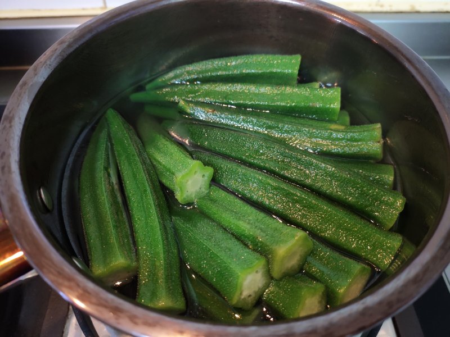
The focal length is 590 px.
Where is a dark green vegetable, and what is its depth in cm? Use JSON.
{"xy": [298, 170], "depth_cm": 26.4}
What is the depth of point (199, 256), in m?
0.244
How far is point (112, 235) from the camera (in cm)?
24.6
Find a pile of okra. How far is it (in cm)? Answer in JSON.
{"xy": [239, 194], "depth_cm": 26.4}
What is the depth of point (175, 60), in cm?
30.4
